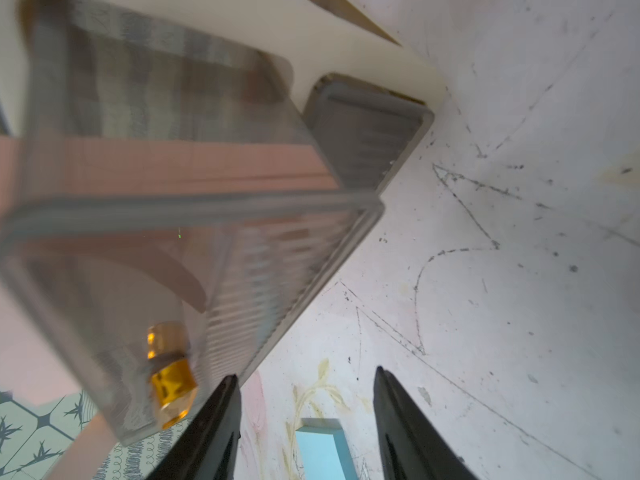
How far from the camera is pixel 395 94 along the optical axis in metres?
0.114

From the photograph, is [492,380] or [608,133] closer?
[608,133]

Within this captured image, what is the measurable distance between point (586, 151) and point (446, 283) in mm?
75

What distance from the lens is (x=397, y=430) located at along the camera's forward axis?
7.2 centimetres

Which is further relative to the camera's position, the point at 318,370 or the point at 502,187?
the point at 318,370

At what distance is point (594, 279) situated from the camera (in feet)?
0.340

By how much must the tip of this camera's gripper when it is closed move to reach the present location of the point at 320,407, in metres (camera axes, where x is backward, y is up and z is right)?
(-0.163, -0.099, 0.004)

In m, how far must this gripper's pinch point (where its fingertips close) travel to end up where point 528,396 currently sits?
0.100

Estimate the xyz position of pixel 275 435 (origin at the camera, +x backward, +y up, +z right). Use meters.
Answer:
(-0.355, -0.239, -0.061)

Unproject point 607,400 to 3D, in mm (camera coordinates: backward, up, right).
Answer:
(-104, -54, 103)

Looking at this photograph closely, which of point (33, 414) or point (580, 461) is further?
point (33, 414)

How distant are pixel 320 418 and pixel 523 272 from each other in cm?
22.0

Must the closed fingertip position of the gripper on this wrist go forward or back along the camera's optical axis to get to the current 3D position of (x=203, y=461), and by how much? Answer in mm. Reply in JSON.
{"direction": "back", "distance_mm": 38}

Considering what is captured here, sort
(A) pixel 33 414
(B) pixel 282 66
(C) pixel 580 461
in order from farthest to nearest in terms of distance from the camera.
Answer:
1. (A) pixel 33 414
2. (C) pixel 580 461
3. (B) pixel 282 66

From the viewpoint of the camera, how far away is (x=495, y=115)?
4.85 inches

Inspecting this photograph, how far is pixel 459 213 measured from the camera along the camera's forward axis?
14.0 cm

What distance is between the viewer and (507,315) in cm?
12.7

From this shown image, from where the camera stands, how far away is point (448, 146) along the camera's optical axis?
14.1cm

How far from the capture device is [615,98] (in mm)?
95

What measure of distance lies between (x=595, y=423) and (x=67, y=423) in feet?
2.469

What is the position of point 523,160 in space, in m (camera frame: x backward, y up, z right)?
(-0.117, 0.031, 0.084)

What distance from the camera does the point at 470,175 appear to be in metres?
0.134

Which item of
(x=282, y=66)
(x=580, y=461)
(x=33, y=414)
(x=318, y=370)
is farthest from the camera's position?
(x=33, y=414)

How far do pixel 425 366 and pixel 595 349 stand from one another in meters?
0.077

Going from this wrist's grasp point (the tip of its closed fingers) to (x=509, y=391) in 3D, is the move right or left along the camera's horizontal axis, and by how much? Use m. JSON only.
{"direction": "right", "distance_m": 0.091}

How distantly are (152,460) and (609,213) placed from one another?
754 millimetres

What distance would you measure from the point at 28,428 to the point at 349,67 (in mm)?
762
